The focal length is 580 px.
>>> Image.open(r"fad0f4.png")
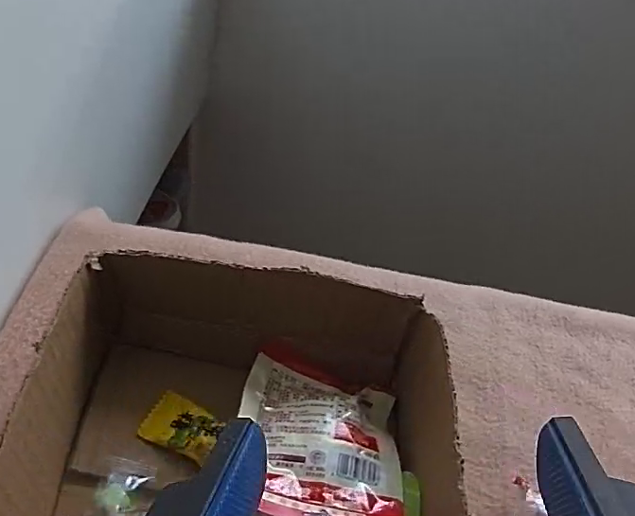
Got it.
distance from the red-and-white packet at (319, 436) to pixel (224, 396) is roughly 63 mm
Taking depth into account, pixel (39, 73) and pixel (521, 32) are 575 mm apart.
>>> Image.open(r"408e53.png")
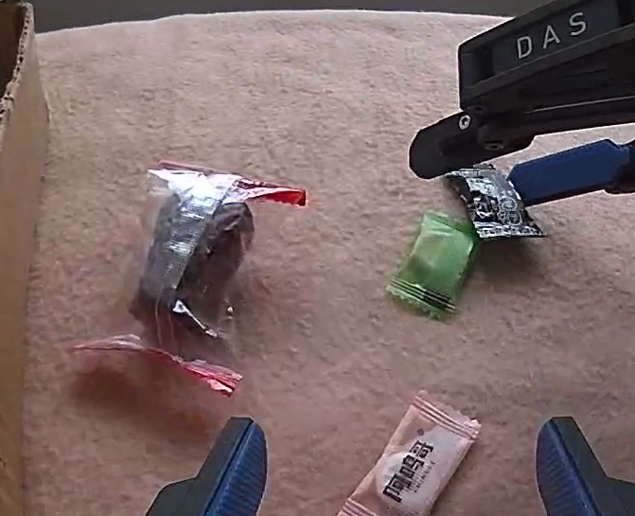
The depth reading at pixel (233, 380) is 160 mm.
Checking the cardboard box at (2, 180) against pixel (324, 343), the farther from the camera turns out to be pixel (324, 343).
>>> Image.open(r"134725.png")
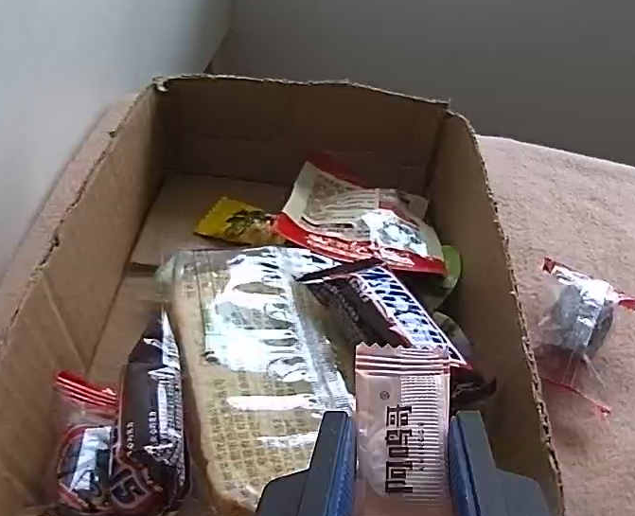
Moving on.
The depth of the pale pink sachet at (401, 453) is 114 mm.
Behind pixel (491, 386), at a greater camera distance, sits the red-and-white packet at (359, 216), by 78 mm.
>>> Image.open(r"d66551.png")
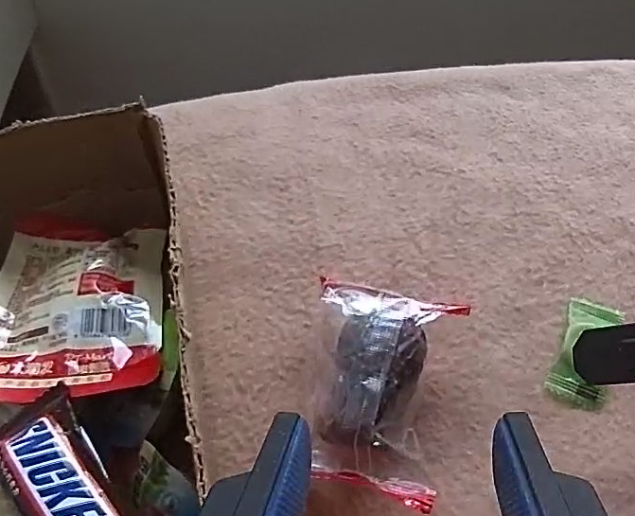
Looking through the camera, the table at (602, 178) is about 266 mm away.
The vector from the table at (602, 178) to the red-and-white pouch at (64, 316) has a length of 251 mm.
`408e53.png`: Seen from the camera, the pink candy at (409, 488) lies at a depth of 154 mm.
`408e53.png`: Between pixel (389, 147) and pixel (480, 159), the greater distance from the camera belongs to pixel (389, 147).
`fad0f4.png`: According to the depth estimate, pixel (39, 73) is 296 mm from the camera.
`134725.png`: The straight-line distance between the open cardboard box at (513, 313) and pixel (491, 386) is 28 mm.
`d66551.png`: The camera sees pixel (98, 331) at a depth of 190 mm.
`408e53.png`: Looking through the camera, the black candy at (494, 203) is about 222 mm away.
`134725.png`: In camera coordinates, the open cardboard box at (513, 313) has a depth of 199 mm.
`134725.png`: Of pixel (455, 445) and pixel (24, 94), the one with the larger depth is pixel (24, 94).
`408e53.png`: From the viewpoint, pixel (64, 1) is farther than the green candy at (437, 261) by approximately 464 mm.
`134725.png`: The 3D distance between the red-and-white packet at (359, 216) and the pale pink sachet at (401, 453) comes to 166 mm.
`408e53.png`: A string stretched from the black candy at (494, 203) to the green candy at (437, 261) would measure 39 mm.
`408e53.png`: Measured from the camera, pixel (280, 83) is 271 mm away.
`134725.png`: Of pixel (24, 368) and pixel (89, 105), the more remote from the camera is pixel (89, 105).
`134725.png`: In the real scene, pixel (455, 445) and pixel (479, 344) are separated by 124 mm, point to point.
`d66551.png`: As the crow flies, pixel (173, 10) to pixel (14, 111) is 250 mm.
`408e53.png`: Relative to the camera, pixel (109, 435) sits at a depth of 157 mm.
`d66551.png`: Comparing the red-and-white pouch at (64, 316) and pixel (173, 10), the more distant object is pixel (173, 10).
